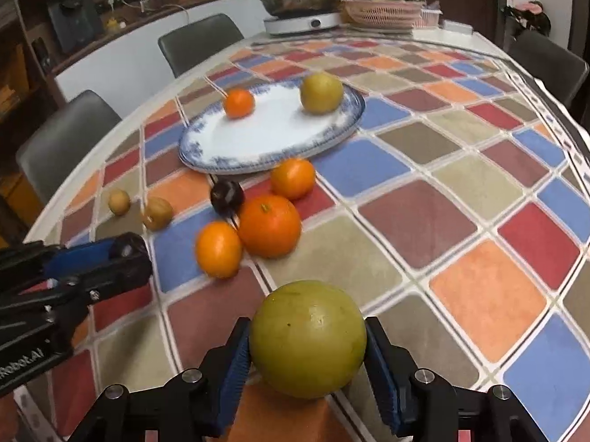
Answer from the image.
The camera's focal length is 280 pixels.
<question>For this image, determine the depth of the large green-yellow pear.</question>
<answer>3 inches</answer>
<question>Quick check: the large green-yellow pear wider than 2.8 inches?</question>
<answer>no</answer>
